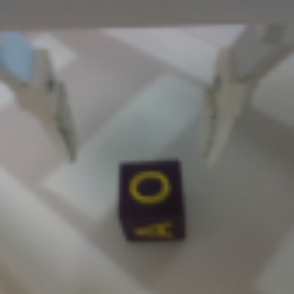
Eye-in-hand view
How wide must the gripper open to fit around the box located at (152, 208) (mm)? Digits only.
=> 30
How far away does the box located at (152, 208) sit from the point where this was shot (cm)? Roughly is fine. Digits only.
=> 17
